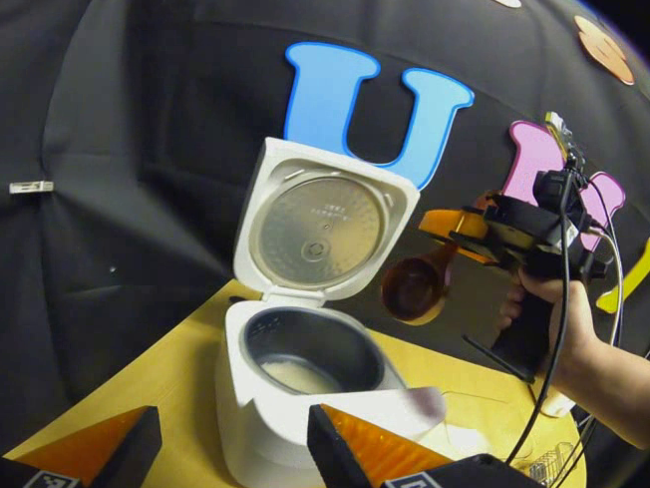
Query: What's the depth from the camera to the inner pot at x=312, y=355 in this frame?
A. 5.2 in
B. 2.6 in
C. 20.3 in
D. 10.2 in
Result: C.
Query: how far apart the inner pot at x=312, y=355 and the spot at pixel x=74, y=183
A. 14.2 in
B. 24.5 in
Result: B.
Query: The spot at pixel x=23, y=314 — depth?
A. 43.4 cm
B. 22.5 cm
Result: A.
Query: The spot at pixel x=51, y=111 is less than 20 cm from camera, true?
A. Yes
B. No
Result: B.
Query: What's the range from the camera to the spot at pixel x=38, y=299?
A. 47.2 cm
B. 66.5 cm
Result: A.
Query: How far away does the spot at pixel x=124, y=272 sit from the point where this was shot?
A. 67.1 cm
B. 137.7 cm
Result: A.
